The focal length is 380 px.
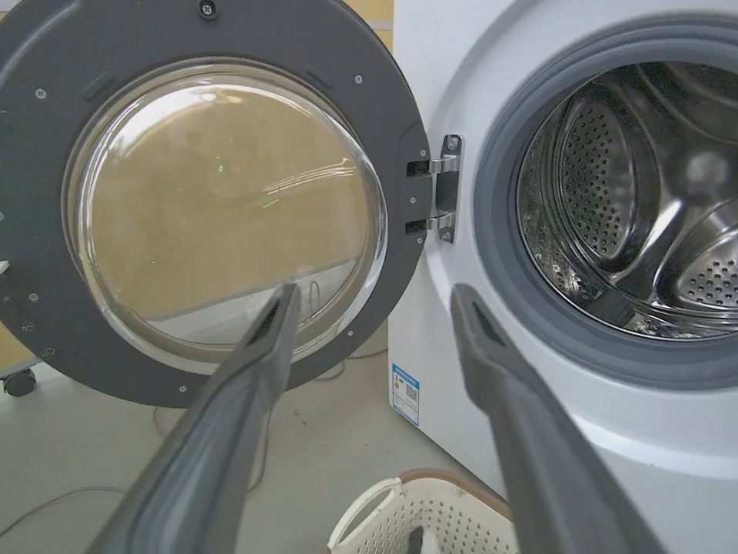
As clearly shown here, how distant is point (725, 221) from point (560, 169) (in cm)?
27.7

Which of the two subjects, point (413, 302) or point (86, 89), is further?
point (413, 302)

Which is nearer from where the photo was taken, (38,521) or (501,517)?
(501,517)

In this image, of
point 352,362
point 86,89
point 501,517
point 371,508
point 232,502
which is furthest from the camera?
point 352,362

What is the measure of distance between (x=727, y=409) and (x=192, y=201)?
20.40 inches

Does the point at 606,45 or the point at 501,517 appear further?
the point at 501,517

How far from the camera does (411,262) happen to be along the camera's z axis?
0.488 meters

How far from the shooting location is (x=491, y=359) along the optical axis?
0.080 metres

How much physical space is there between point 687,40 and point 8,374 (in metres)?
1.217

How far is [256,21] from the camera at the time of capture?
313mm

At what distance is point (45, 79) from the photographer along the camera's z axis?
0.886 ft

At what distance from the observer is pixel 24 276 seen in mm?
316

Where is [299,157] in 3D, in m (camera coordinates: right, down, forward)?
(-0.067, -0.114, 0.355)

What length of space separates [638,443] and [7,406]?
115.6 centimetres

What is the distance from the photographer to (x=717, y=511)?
336mm

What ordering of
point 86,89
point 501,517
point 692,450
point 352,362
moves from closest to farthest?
point 86,89
point 692,450
point 501,517
point 352,362

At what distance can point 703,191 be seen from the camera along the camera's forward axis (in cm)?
57.5

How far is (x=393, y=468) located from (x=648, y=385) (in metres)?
0.432

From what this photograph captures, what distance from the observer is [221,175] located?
13.33 inches

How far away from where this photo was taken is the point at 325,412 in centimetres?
77.4

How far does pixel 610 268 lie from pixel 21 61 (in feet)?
2.815

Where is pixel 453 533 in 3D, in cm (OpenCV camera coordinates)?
(11.3, 34.4, 49.7)

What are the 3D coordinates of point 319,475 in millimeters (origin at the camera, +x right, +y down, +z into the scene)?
(-86, 344, 645)
